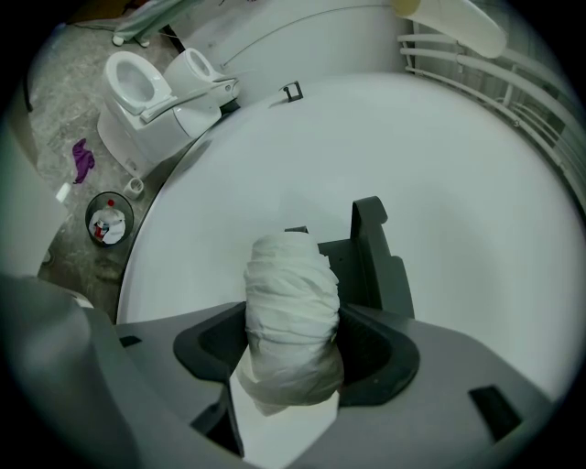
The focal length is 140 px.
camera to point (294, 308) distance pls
7.0 centimeters.

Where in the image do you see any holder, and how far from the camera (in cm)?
(373, 261), 9.0 centimeters

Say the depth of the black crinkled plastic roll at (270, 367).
Black crinkled plastic roll not visible.

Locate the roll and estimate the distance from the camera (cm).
(293, 316), 6.8 centimeters

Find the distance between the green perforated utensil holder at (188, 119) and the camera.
Not found.

